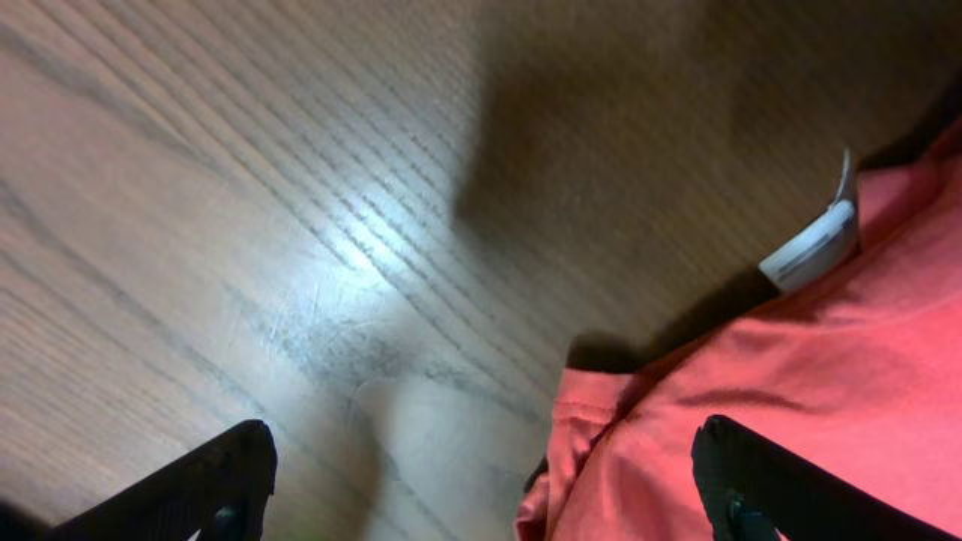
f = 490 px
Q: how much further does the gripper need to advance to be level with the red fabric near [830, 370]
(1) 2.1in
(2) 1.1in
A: 1
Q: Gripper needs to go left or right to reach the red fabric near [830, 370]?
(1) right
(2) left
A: 1
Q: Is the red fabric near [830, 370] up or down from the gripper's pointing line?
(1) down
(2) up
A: 1
